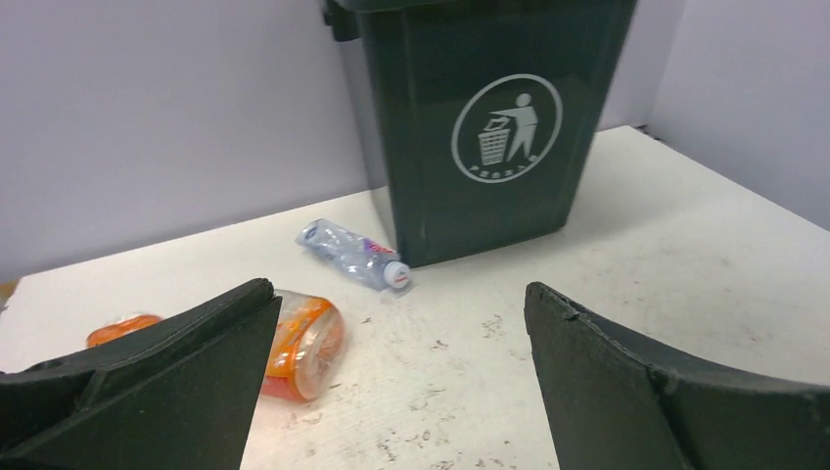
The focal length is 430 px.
How far ahead of the fingertips, along the approach axis, is the bin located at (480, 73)? (Unit: millimetres) Digits only.
304
How far must I translate sideways so my jaws align with the bin? (Unit: millimetres) Digits only. Positive means right.
+67
